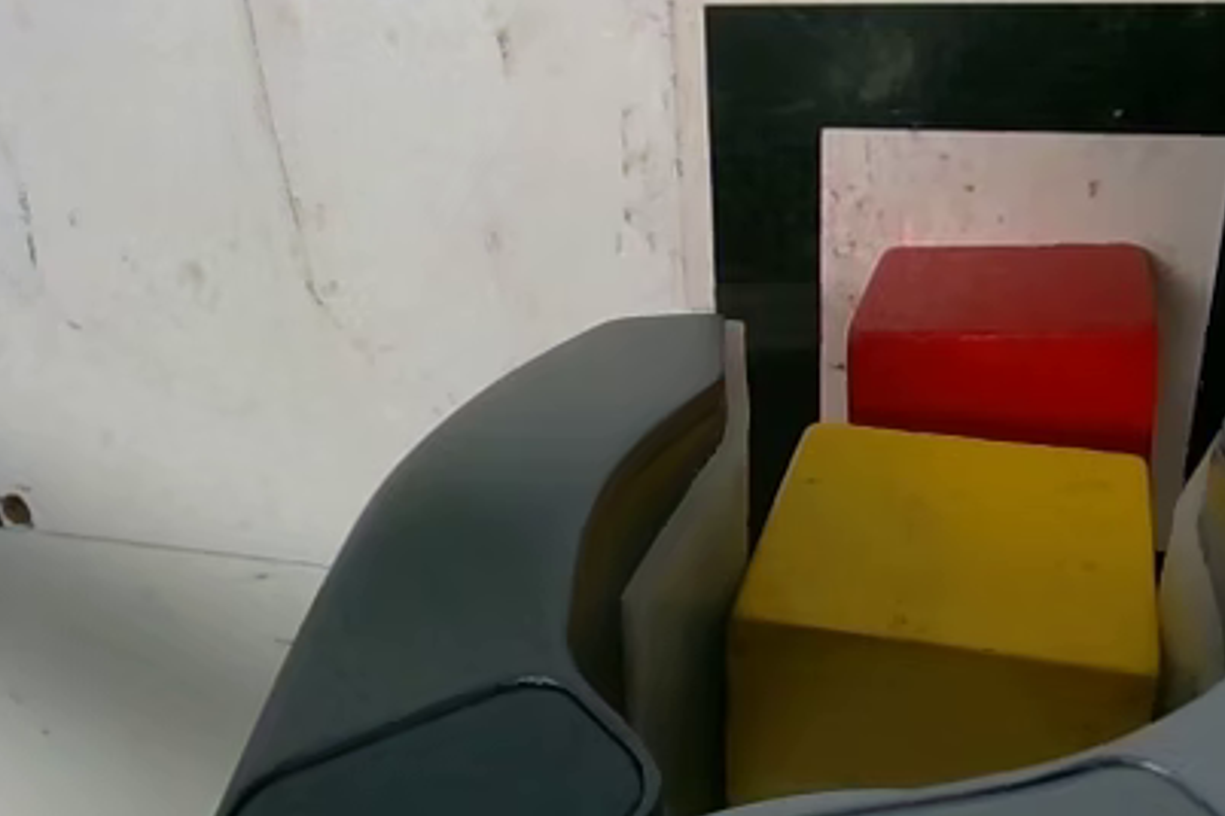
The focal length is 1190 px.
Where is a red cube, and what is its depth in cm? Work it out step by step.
Position in the image: (1013, 342)
Endpoints: (852, 328), (1156, 352)
Size in the image = √((1156 − 852)² + (352 − 328)²) = 305 px
Real size ≈ 3.9 cm
Depth = focal length × real size ÷ size in the image = 1190 × 3.9 ÷ 305 = 15.2 cm
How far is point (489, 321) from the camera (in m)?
0.216
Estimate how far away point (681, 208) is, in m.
0.198
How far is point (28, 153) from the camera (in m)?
0.223
